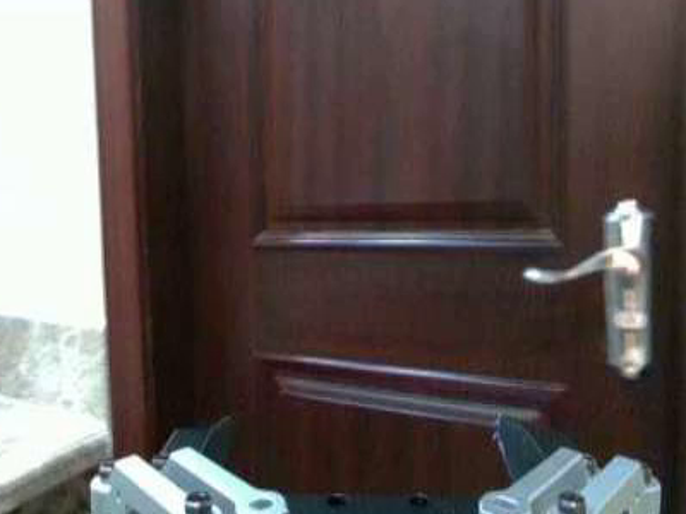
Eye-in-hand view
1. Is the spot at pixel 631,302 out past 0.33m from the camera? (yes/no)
yes
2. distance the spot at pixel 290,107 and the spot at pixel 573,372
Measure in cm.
around 47.0cm
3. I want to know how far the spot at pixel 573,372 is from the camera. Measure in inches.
around 26.3in
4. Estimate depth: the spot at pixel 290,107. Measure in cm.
around 81.7cm
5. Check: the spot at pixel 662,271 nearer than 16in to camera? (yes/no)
no
